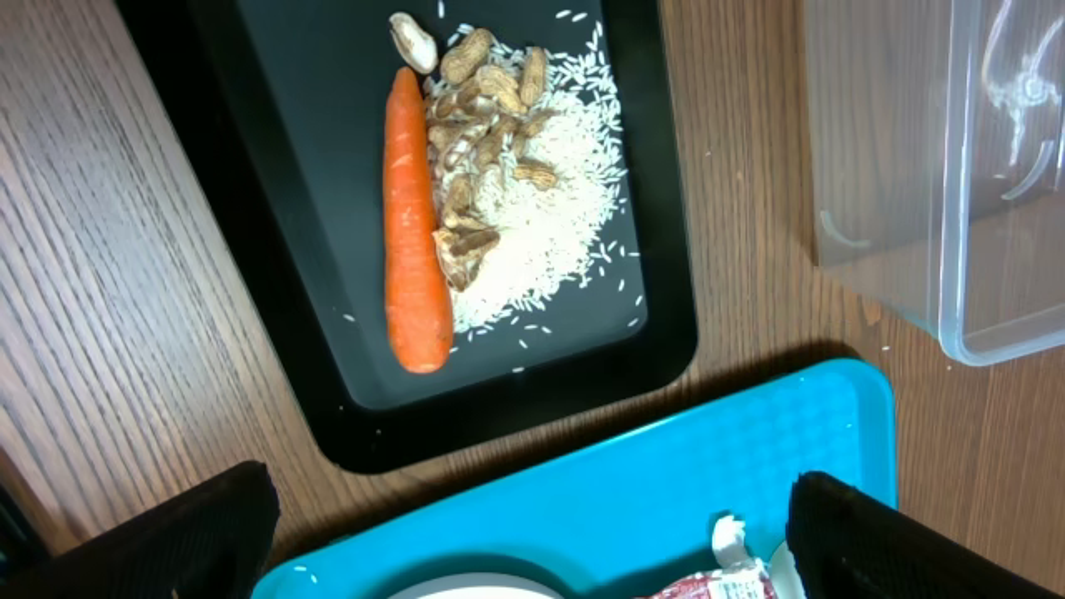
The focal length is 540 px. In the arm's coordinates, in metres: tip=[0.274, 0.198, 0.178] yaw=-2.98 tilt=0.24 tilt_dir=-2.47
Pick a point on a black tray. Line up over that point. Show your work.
Black tray: pixel (272, 69)
Going straight down, the gripper lands at: (459, 262)
Error right in the image ≈ -0.073 m
Error up in the image ≈ 0.079 m
Image right, in the arm's axes = (cos(yaw), sin(yaw)) = (cos(-2.98), sin(-2.98)) = (-0.987, -0.161)
Image up, in the arm's axes = (-sin(yaw), cos(yaw)) = (0.161, -0.987)
Move = error right × image right + error up × image up = -0.073 × (-0.987, -0.161) + 0.079 × (0.161, -0.987) = (0.085, -0.066) m
New position = tip + move = (0.274, 0.198) + (0.085, -0.066) = (0.359, 0.132) m
Distance to move = √(0.085² + (-0.066)²) = 0.108 m
Lined up before the move (within 0.02 m)? 0.108 ≥ 0.02, so no
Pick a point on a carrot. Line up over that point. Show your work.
Carrot: pixel (416, 285)
Going straight down, the gripper lands at: (459, 262)
Error right in the image ≈ -0.019 m
Error up in the image ≈ -0.011 m
Image right, in the arm's axes = (cos(yaw), sin(yaw)) = (cos(-2.98), sin(-2.98)) = (-0.987, -0.161)
Image up, in the arm's axes = (-sin(yaw), cos(yaw)) = (0.161, -0.987)
Move = error right × image right + error up × image up = -0.019 × (-0.987, -0.161) + (-0.011) × (0.161, -0.987) = (0.017, 0.014) m
New position = tip + move = (0.274, 0.198) + (0.017, 0.014) = (0.291, 0.212) m
Distance to move = √(0.017² + 0.014²) = 0.022 m
Lined up before the move (within 0.02 m)? 0.022 ≥ 0.02, so no
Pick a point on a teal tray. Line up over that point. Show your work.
Teal tray: pixel (589, 524)
Going straight down, the gripper lands at: (459, 262)
Error right in the image ≈ 0.078 m
Error up in the image ≈ -0.186 m
Image right, in the arm's axes = (cos(yaw), sin(yaw)) = (cos(-2.98), sin(-2.98)) = (-0.987, -0.161)
Image up, in the arm's axes = (-sin(yaw), cos(yaw)) = (0.161, -0.987)
Move = error right × image right + error up × image up = 0.078 × (-0.987, -0.161) + (-0.186) × (0.161, -0.987) = (-0.107, 0.171) m
New position = tip + move = (0.274, 0.198) + (-0.107, 0.171) = (0.167, 0.369) m
Distance to move = √((-0.107)² + 0.171²) = 0.202 m
Lined up before the move (within 0.02 m)? 0.202 ≥ 0.02, so no
